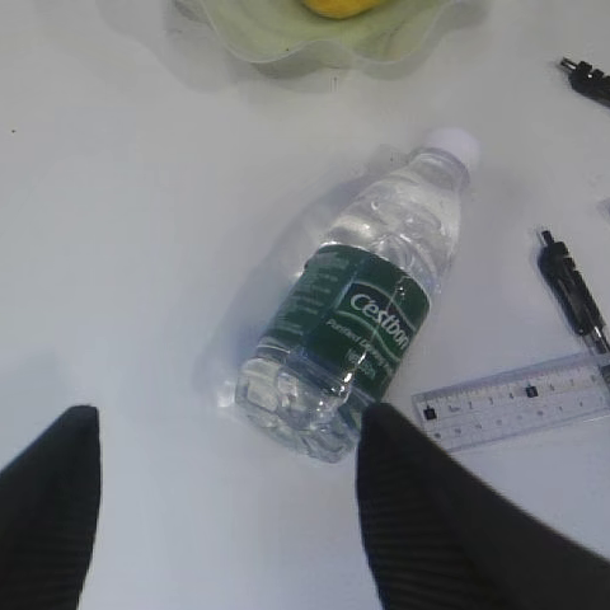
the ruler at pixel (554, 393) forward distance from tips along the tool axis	6.7 in.
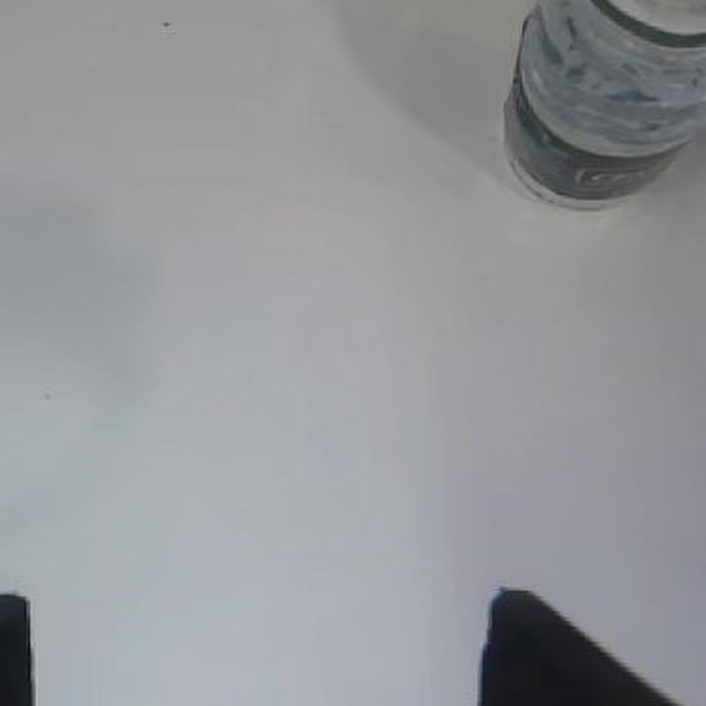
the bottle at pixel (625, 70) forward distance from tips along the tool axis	5.6 in.
